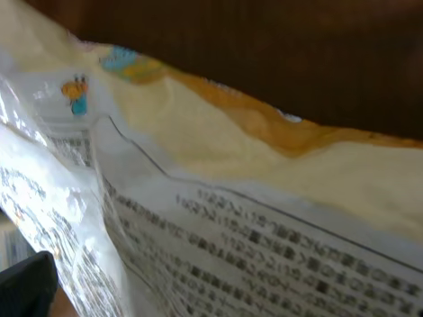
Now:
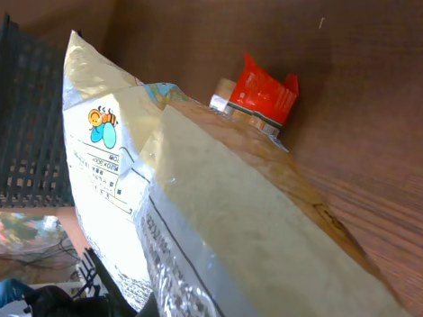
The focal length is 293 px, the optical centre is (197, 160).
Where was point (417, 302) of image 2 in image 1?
out of view
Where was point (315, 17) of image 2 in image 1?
out of view
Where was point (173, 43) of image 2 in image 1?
out of view
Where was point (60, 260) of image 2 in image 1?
out of view
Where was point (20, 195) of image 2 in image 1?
out of view
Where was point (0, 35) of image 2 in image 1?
out of view
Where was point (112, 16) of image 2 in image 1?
out of view
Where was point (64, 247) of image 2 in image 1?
out of view
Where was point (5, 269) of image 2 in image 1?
out of view
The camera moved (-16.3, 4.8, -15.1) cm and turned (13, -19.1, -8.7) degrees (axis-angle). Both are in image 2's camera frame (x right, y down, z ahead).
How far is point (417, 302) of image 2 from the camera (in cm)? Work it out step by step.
Match in image 1: out of view, so can't triangulate
Depth by eye ≈ 24.5 cm
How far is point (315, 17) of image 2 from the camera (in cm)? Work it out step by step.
Match in image 1: out of view, so can't triangulate
Depth by eye ≈ 37.4 cm
